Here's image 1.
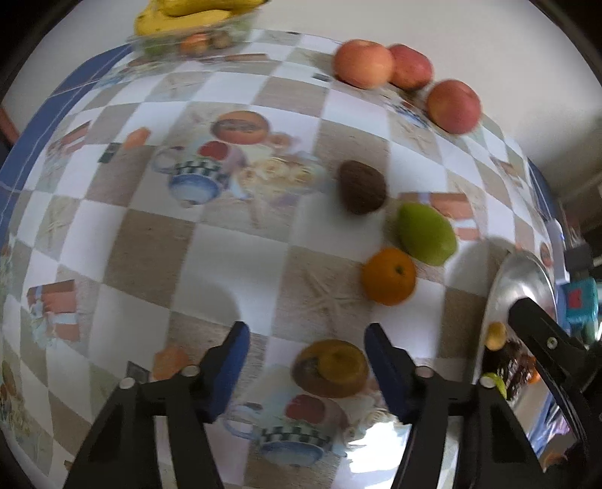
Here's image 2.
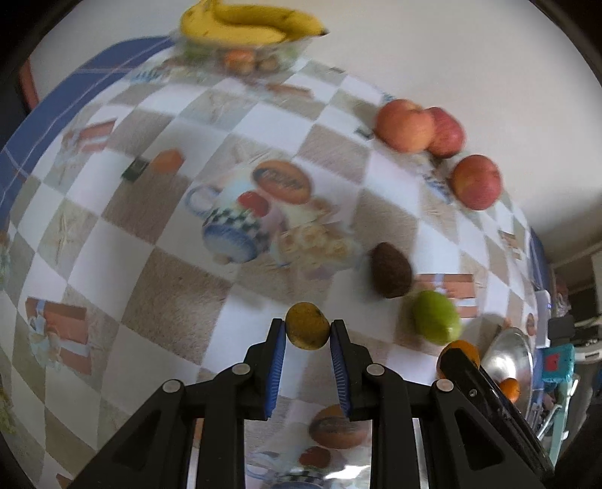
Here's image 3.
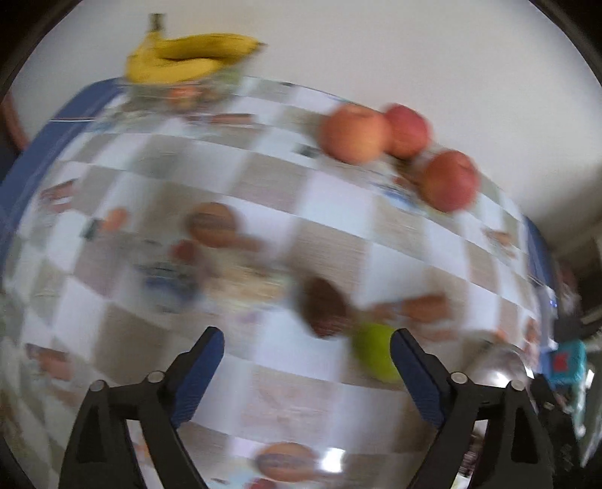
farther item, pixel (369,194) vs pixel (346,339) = pixel (369,194)
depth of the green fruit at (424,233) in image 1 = 14 cm
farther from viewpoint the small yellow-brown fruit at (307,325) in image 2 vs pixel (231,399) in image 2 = the small yellow-brown fruit at (307,325) in image 2
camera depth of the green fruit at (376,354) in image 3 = 15 cm
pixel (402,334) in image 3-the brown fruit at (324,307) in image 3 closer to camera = pixel (402,334) in image 3
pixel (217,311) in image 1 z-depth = 14 cm
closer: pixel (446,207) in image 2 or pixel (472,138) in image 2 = pixel (446,207) in image 2
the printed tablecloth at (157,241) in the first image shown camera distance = 14 cm
